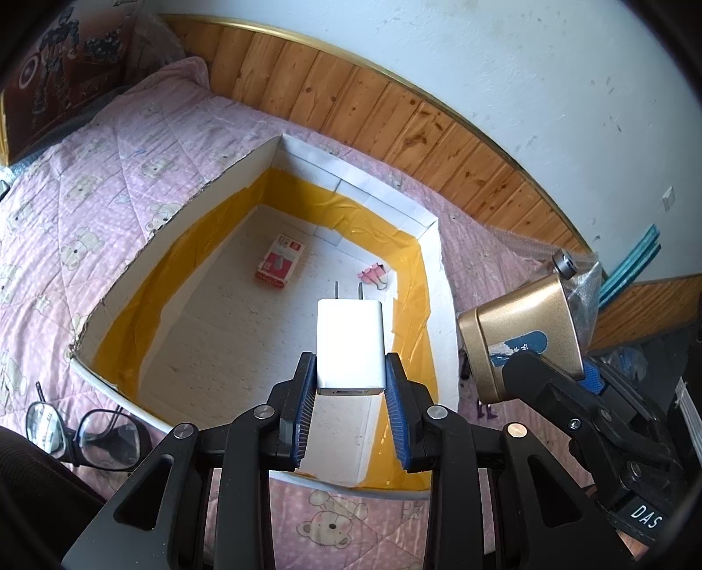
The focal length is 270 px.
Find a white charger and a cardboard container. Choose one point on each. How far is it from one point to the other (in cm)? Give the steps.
White charger: pixel (349, 325), depth ≈ 12.0 cm
Cardboard container: pixel (188, 339), depth ≈ 22.2 cm
Offset in the image plane ≈ 15.4 cm
Depth offset = 22.2 - 12.0 = 10.2 cm
Distance = √(offset in the image plane² + depth offset²) = √(15.4² + 10.2²) = 18.5 cm
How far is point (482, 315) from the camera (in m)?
0.104
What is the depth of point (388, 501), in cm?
21.0
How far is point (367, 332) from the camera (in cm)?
11.9
